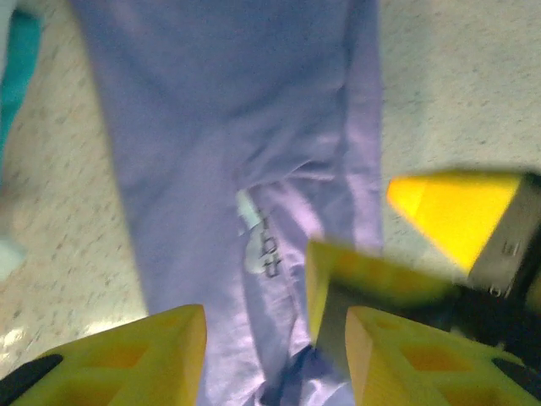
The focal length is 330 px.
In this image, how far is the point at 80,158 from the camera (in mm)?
202

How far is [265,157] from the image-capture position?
9.85 inches

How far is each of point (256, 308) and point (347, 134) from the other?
0.16 metres

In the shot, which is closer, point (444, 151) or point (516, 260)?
point (516, 260)

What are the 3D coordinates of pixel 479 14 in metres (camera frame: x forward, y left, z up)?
(0.307, -0.197, 0.177)

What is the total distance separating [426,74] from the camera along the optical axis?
11.63 inches

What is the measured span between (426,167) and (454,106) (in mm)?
66

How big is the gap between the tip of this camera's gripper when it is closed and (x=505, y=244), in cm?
12.5

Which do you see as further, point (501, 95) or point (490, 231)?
point (501, 95)

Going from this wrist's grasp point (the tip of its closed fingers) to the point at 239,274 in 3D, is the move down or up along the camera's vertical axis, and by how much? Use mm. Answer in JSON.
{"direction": "down", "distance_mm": 23}

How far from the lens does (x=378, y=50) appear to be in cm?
27.1

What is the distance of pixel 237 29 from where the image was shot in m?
0.22

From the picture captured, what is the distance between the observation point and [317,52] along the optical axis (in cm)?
24.9

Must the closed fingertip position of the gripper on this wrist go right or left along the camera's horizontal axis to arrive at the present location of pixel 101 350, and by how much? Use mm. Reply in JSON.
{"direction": "left", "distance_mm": 36}

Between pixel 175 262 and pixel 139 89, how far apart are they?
0.394 feet

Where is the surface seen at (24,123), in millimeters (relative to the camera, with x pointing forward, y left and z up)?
(187, 141, 46)

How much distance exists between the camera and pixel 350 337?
0.09 metres

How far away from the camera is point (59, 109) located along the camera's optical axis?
19.3cm

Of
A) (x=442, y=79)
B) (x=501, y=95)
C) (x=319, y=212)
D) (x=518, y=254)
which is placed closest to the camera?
(x=518, y=254)

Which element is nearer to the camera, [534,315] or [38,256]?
[534,315]

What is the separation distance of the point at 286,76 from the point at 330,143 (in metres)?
0.06

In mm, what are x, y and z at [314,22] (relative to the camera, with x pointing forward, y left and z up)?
(242, -32, 133)

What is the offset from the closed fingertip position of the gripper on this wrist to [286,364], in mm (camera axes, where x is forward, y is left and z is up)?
(200, -13, -110)

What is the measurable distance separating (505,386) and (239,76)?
0.22 metres

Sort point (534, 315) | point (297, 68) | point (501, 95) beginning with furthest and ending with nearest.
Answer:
point (501, 95), point (297, 68), point (534, 315)

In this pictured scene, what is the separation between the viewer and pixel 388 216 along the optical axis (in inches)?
12.18
